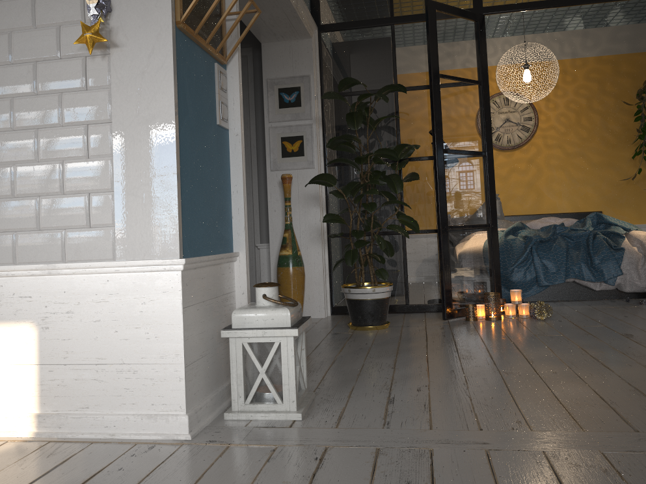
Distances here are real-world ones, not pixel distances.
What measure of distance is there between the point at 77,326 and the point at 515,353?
2097 mm

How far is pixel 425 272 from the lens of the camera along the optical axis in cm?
456

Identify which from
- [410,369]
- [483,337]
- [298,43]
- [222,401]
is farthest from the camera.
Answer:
[298,43]

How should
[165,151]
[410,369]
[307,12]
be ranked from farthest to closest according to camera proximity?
[307,12] > [410,369] > [165,151]

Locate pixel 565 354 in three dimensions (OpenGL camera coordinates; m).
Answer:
(1.21, -0.56, -2.93)

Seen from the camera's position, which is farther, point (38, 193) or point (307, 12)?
point (307, 12)

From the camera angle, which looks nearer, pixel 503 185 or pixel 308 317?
pixel 308 317

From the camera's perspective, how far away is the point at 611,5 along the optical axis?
6.08 meters

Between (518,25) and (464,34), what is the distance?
2.71 metres

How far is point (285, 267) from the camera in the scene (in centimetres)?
428

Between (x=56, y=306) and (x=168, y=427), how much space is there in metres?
0.57

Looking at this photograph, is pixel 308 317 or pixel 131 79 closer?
pixel 131 79

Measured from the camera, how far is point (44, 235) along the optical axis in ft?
6.58

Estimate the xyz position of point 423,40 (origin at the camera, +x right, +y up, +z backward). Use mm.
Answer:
(809, 1613, -4524)

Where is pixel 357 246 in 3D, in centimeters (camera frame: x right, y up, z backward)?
(23, -3, -388)

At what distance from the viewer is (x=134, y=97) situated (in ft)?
6.37

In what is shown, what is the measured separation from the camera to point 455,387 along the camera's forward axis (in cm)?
242

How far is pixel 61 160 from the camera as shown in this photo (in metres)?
2.00

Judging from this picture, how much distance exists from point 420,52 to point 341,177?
46.5 inches

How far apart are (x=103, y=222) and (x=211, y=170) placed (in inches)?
18.8

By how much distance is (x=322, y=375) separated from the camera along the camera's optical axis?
272 centimetres

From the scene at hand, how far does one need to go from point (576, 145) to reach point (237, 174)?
5.60 metres

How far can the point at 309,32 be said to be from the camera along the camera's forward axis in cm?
443
